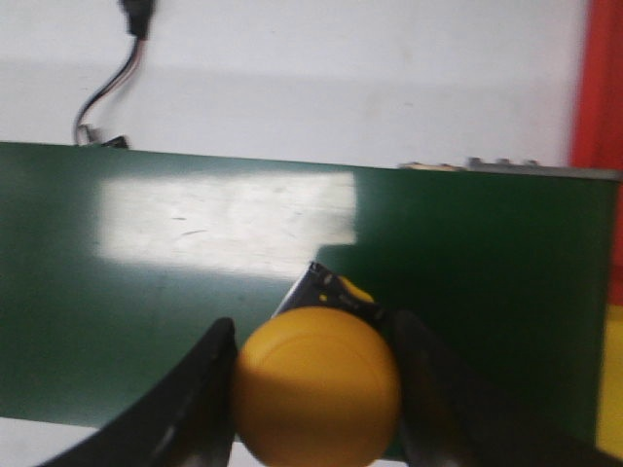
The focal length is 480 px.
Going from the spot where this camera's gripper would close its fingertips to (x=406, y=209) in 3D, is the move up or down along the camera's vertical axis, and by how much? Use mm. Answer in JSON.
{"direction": "up", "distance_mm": 38}

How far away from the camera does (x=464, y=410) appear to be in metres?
0.073

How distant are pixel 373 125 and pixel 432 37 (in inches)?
2.80

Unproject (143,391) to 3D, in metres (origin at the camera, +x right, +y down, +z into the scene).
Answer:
(-0.086, 0.088, 0.252)

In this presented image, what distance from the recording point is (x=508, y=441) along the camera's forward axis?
6.4 cm

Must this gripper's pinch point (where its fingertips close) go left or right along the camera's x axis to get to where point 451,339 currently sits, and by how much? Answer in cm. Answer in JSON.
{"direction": "right", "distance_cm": 6.8}

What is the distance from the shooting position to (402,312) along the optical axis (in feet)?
0.375

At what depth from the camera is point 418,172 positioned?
247 mm

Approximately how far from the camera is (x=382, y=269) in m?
0.245

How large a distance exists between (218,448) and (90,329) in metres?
0.194

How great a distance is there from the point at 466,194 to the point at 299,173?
0.086 meters

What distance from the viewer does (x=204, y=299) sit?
0.252 metres

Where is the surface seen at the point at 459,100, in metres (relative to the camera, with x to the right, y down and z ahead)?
(0.100, -0.080, 0.319)

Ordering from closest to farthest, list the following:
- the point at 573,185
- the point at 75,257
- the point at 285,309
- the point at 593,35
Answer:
the point at 285,309
the point at 573,185
the point at 75,257
the point at 593,35

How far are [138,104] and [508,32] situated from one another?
0.256 metres

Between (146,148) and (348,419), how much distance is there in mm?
285

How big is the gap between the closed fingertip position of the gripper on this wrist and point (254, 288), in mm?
137

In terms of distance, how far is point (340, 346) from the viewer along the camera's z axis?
0.096 m

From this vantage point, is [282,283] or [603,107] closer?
[282,283]

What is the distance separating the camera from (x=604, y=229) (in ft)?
0.783

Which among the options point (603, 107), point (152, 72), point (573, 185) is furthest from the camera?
point (152, 72)

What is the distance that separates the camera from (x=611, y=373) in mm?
296

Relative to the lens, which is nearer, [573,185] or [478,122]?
[573,185]

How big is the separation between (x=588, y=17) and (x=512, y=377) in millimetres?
215

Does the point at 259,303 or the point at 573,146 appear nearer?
the point at 259,303

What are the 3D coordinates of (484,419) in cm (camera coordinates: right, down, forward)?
(2.5, 2.9, 7.0)

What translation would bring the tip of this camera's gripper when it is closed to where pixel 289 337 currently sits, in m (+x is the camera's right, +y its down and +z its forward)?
(-0.007, -0.009, -0.019)
